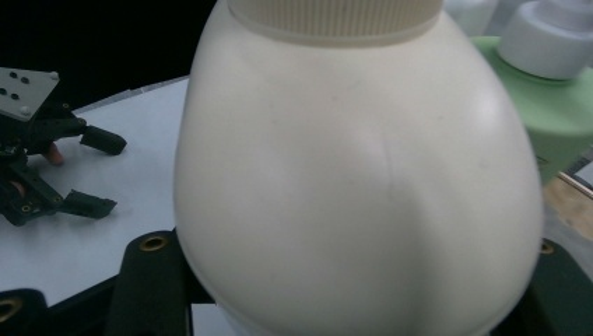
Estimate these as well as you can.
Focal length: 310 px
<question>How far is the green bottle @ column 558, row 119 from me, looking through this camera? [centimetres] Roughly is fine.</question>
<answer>12 centimetres.</answer>
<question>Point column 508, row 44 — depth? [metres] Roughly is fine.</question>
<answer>0.13 metres.</answer>
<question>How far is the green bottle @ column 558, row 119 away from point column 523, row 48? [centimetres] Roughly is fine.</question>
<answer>3 centimetres.</answer>
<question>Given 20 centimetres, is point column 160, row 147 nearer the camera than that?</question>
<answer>No.</answer>
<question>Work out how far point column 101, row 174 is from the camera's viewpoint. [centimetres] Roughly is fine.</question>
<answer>33 centimetres.</answer>
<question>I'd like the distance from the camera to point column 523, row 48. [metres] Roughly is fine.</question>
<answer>0.13 metres.</answer>
